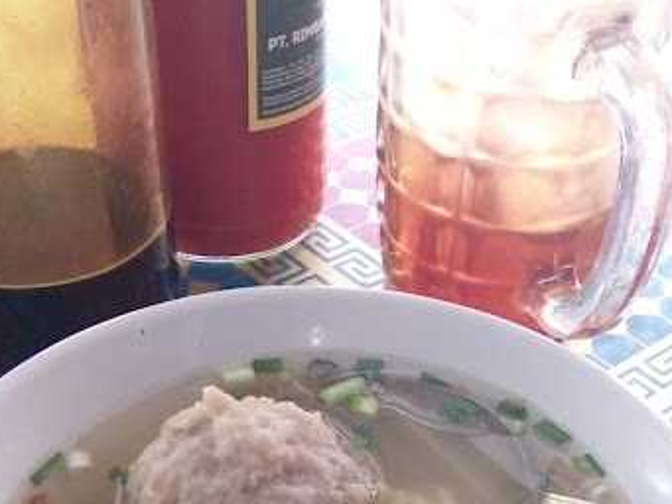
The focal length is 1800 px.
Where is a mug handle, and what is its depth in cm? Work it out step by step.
Position in the image: (633, 188)
Edge pixels: (598, 329), (629, 26)
Apparent size = sqrt((629 - 598)^2 + (329 - 26)^2) = 305 px
Real size ≈ 7.4 cm
Distance = focal length * real size / apparent size = 1800 * 7.4 / 305 = 43.7 cm
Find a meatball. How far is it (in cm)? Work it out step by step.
Position in the image: (245, 497)
Edge pixels: (119, 499), (377, 495)
Apparent size = sqrt((377 - 119)^2 + (499 - 495)^2) = 258 px
Real size ≈ 6.0 cm
Distance = focal length * real size / apparent size = 1800 * 6.0 / 258 = 41.9 cm
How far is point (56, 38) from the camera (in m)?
0.442
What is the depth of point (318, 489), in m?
0.425
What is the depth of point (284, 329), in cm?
44.8
